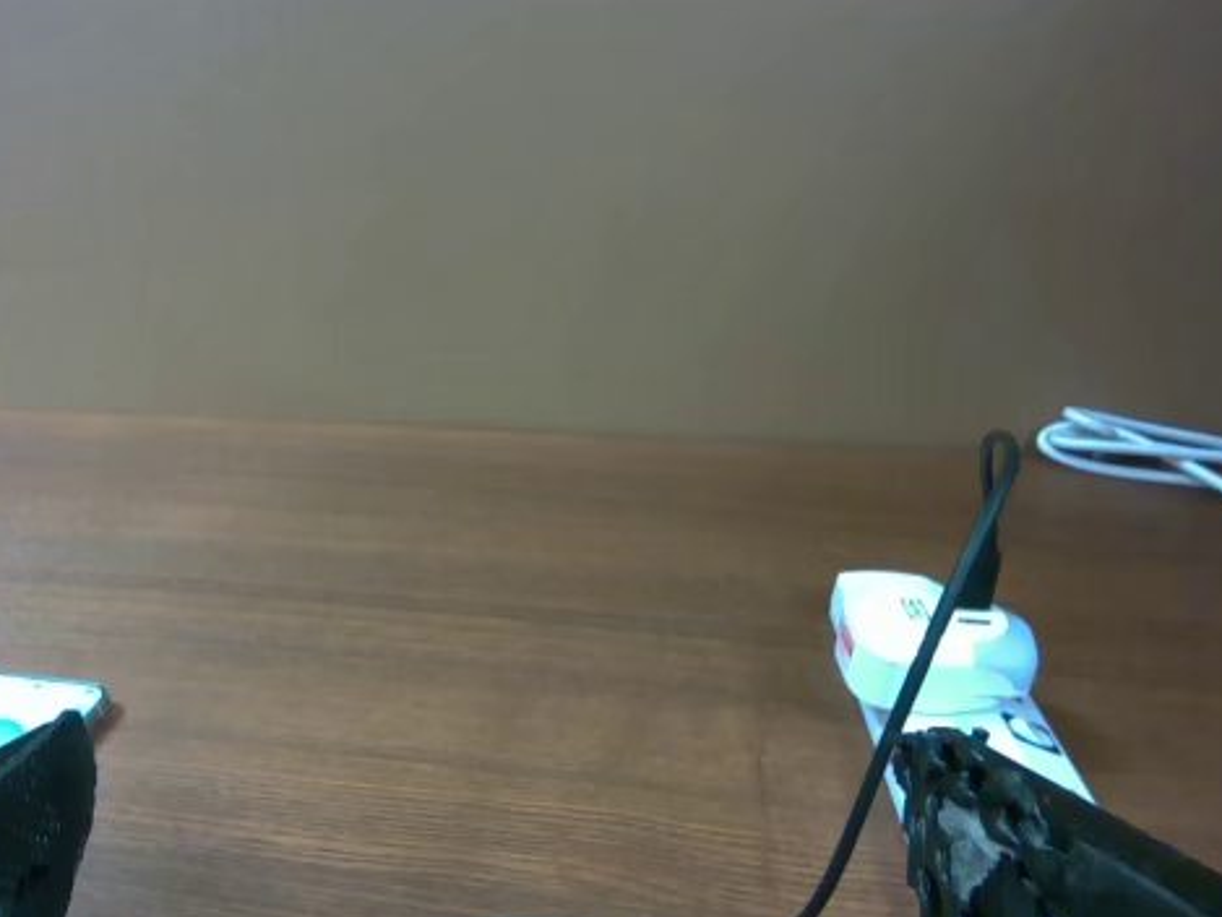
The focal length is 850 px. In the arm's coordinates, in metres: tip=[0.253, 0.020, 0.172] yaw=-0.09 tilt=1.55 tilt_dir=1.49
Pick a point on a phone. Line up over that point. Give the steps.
Phone: at (3, 704)
Where the gripper would land: below the image
Error right in the image ≈ -0.215 m
Error up in the image ≈ 0.204 m
Image right, in the arm's axes = (cos(yaw), sin(yaw)) = (cos(-0.09), sin(-0.09)) = (0.996, -0.090)
Image up, in the arm's axes = (-sin(yaw), cos(yaw)) = (0.090, 0.996)
Move = error right · image right + error up · image up = -0.215 · (0.996, -0.090) + 0.204 · (0.090, 0.996) = (-0.196, 0.223) m
Goal = tip + move = (0.253, 0.020) + (-0.196, 0.223) = (0.057, 0.243) m
Length of the move = √((-0.196)² + 0.223²) = 0.297 m
Lined up to begin with (within 0.02 m)? 0.297 ≥ 0.02, so no
